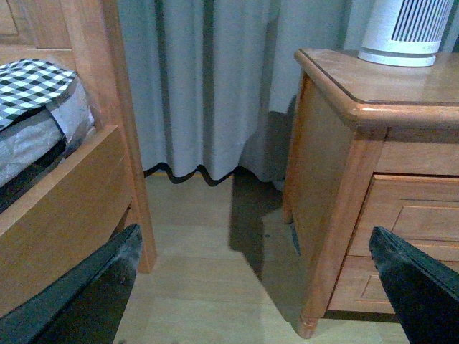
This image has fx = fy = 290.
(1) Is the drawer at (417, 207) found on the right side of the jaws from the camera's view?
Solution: Yes.
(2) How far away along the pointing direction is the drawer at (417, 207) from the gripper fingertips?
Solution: Around 23.0 cm forward.
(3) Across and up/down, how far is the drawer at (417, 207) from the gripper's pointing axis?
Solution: Go 24.3 cm right and 15.7 cm down.
